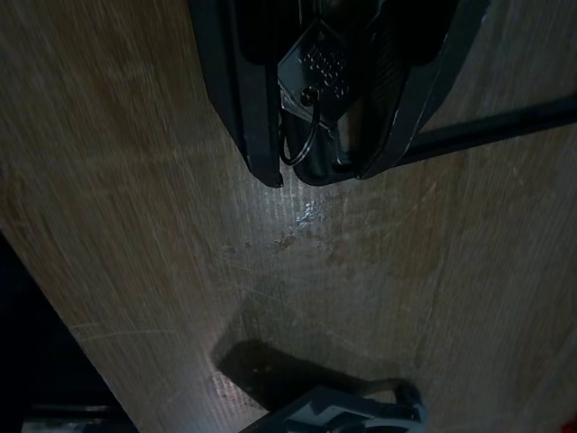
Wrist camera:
How far into the scene is the keys seen at (311, 76), counting from the camera? Answer in centimeters. Number only. Answer: 8.6
Ranking the spot at pixel (151, 385) and the spot at pixel (109, 104) by distance from the camera, which comes out farther? Answer: spot at pixel (151, 385)
How far off is the spot at pixel (300, 109) from the keys seen at (311, 76)? Answer in centimeters. Number only. Answer: 0.8
camera to the spot at pixel (389, 311) distance pls
Answer in centimeters. Number only. Answer: 17.4
how far is the spot at pixel (354, 358) from the spot at pixel (261, 373) in real life
Answer in centimeters. Number only. Answer: 5.2
Along the camera's viewing axis, how much farther is the spot at pixel (261, 373) than the spot at pixel (300, 109)? Answer in centimeters. Number only. Answer: 10.1
So how far away from us is the spot at pixel (354, 358) in this picture? Answer in centimeters. Number only. Answer: 19.5
